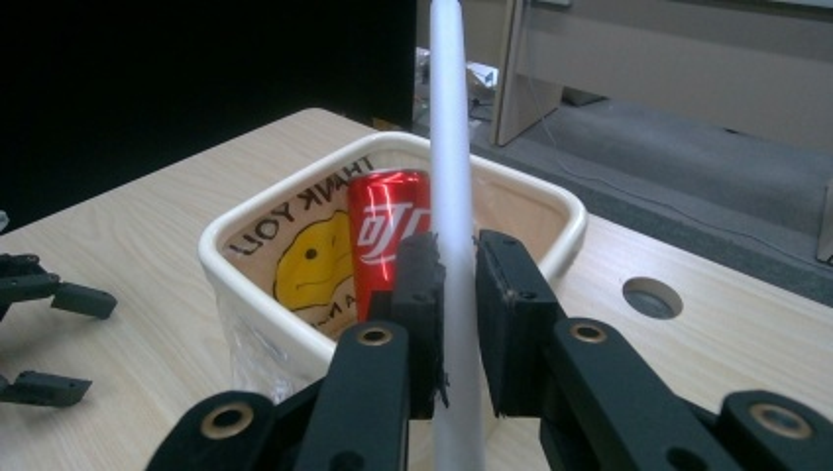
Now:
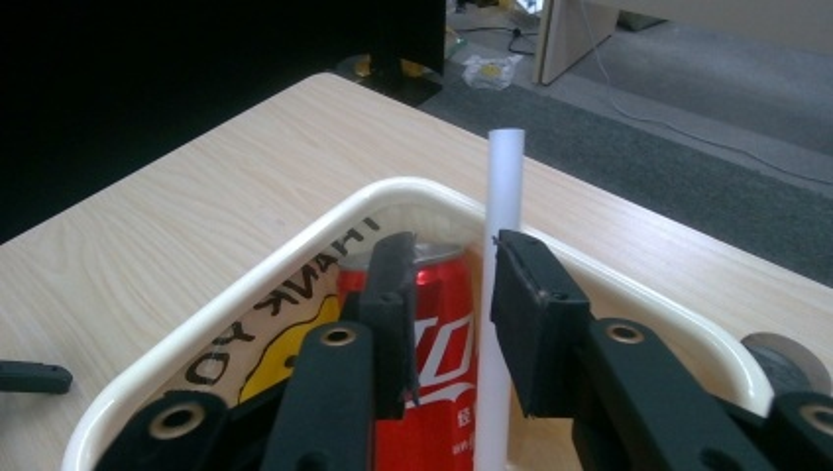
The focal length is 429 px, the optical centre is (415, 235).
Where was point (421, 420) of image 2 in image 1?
hidden
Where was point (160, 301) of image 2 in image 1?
[182, 259]
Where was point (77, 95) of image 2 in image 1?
[85, 123]
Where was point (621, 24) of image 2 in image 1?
[566, 100]
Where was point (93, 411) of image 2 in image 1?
[208, 229]
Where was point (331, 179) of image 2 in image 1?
hidden
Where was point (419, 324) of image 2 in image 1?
[401, 206]
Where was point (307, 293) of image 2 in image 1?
[328, 197]
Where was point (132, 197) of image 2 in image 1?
[154, 189]
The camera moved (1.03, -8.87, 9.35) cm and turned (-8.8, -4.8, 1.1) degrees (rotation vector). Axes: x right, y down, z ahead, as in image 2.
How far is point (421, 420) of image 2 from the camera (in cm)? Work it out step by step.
In image 1: hidden, so can't triangulate
Estimated depth ~ 15.9 cm
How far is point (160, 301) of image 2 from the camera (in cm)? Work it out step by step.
In image 1: (182, 259)
Lens distortion: small
With the camera's turn undone = (182, 259) rotated by (8.8, 4.8, -1.1) degrees = (226, 197)
Shift in y = 197 - 301 = -104 px
Pixels from centre = 197 - 235 = -38 px
Depth = (focal length * move down - pixels from centre * move ahead) / shift = (429 * (-8.87) - (-38) * 9.35) / (-104) = (-3805.23 - (-355.3)) / (-104) = -3449.93 / (-104) = 33.2 cm
